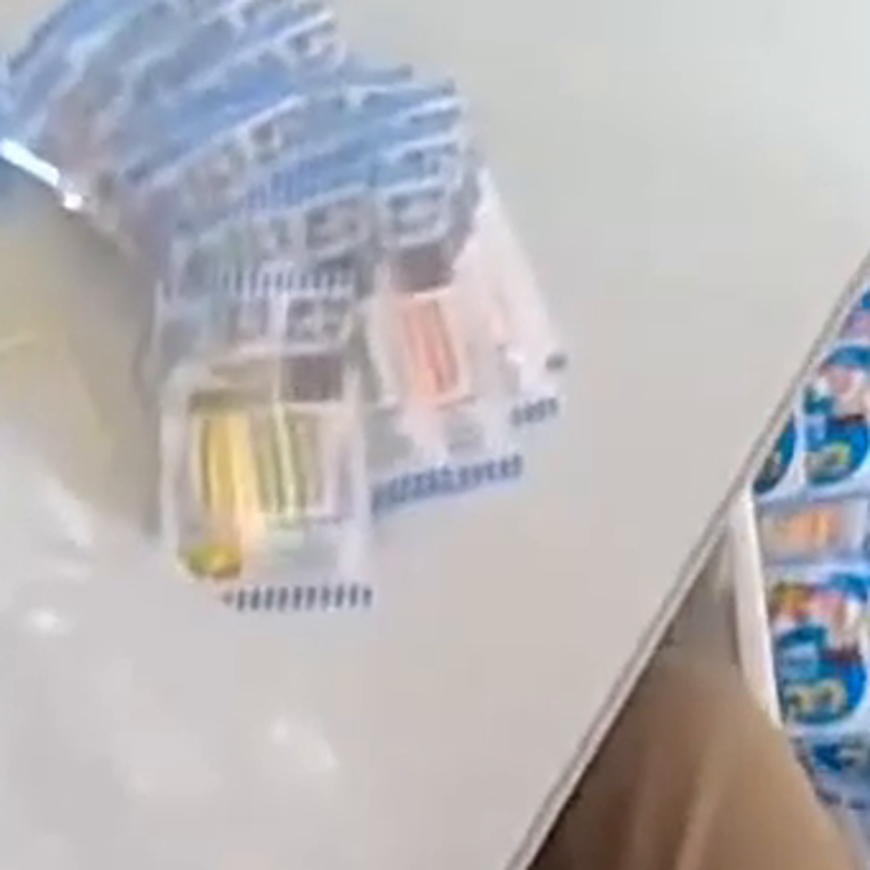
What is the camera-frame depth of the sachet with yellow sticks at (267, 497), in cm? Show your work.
Opposite edges: (274, 353), (274, 612)
Physical size across the line of sight ≈ 7.8 cm
Size in the image = 612 - 353 = 259 px
Focal length ≈ 1910 px
Depth = focal length * physical size / size in the image = 1910 * 7.8 / 259 = 57.5 cm
